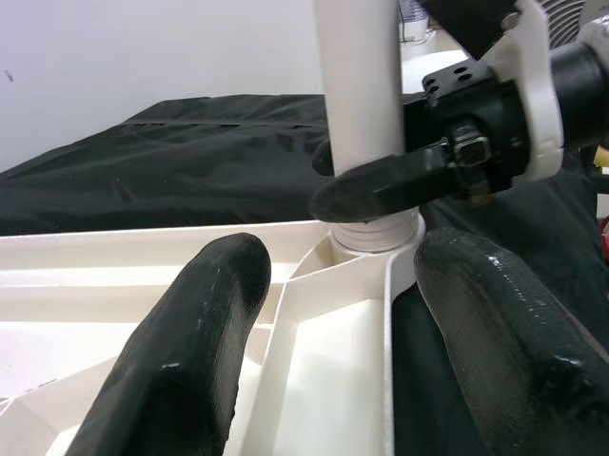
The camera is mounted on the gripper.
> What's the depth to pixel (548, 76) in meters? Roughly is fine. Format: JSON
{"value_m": 0.14}
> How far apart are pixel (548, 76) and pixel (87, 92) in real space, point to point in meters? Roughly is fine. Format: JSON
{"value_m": 0.53}
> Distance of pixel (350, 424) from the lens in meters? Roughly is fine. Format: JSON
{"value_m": 0.15}
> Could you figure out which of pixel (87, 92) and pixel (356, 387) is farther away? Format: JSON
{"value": "pixel (87, 92)"}
